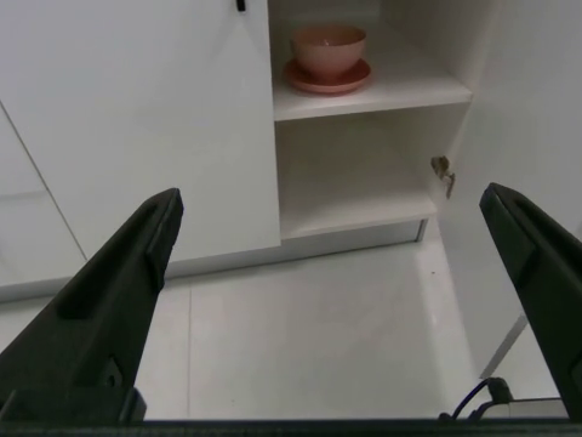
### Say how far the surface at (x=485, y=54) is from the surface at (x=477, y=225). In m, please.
About 0.304 m, straight-line.

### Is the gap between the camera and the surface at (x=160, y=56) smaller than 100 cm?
yes

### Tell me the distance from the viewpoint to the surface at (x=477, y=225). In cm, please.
It's about 74.9 cm away.

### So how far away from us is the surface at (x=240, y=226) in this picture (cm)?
Estimated at 77.4 cm.

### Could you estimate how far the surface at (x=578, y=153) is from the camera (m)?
It's about 0.535 m away.

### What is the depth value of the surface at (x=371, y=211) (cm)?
Depth: 88.1 cm.

